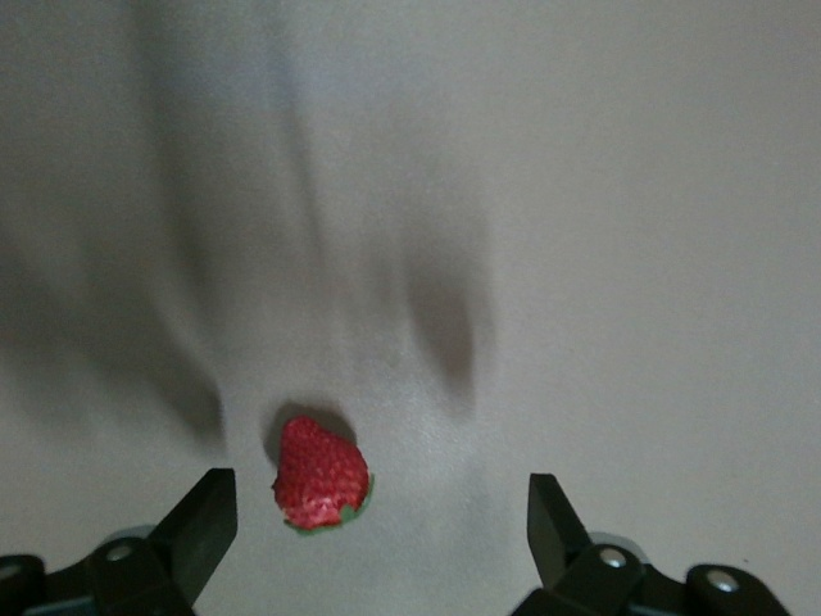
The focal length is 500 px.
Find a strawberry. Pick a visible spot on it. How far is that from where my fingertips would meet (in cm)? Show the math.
Where the fingertips would meet: at (383, 501), depth ≈ 16.4 cm
Strawberry: at (323, 481), depth ≈ 15.2 cm
Forward = object depth − fingertip depth = 15.2 − 16.4 = -1.2 cm
Right of the fingertips ≈ -1.7 cm
Down from the fingertips ≈ -1.1 cm
Straight-line distance = √(forward² + right² + down²) = √((-1.2)² + (-1.7)² + (-1.1)²) = 2.4 cm
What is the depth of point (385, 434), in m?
0.177
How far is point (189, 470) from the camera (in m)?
0.165
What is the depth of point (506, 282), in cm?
16.9
